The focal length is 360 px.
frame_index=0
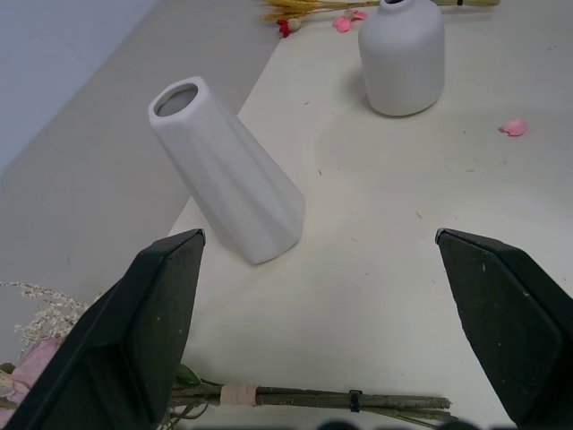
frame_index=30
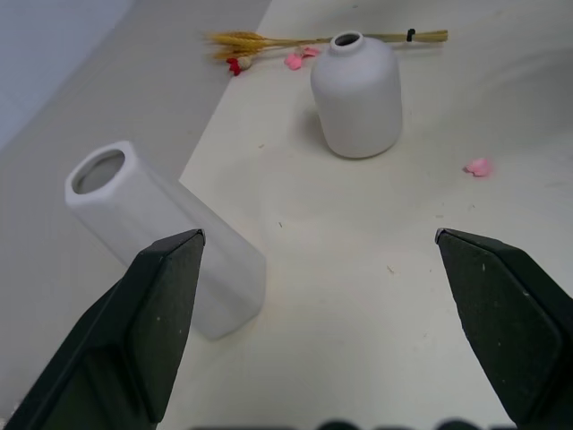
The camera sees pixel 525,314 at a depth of 65 mm.
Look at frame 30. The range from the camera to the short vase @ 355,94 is 268 mm.
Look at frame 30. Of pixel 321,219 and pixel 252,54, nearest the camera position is pixel 321,219.
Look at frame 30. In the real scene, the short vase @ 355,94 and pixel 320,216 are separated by 100 mm, point to point.
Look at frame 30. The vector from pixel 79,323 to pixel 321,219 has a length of 242 mm.
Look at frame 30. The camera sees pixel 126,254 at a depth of 195 mm.
